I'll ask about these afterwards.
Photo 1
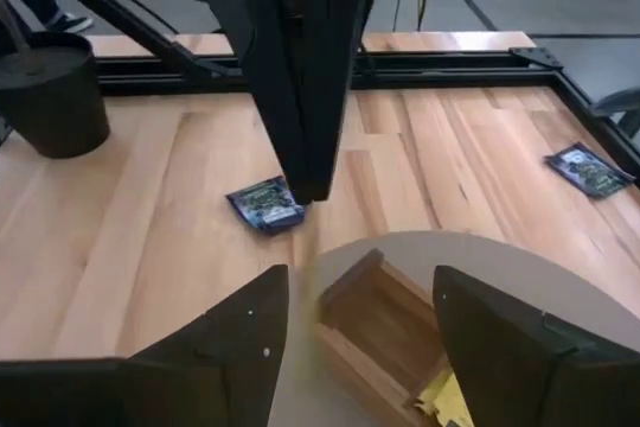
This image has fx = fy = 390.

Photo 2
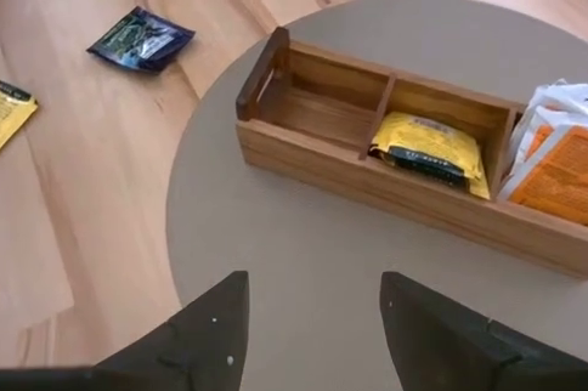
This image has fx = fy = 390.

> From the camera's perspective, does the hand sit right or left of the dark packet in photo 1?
left
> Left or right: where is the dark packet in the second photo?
left
